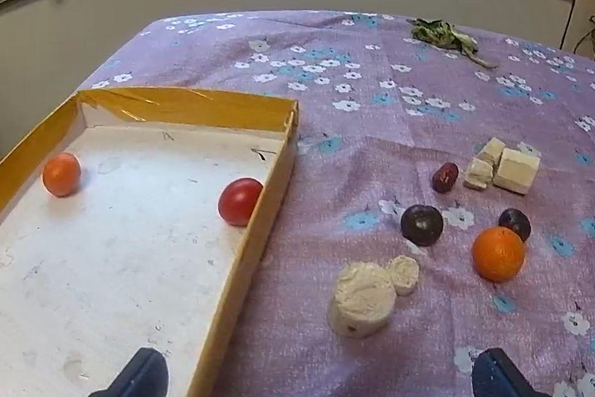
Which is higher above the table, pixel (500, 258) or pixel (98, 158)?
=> pixel (500, 258)
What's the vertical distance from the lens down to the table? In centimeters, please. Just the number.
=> 18.3
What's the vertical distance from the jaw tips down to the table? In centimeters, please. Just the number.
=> 6.1
